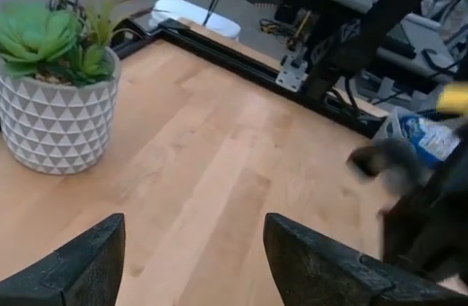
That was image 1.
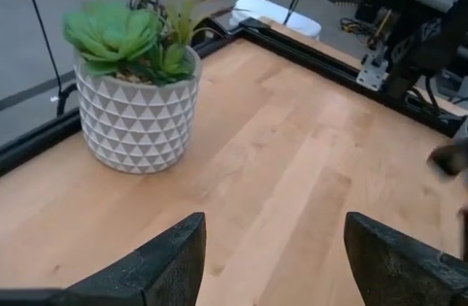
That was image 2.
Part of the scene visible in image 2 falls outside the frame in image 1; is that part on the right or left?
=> Left.
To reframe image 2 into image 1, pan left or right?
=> Right.
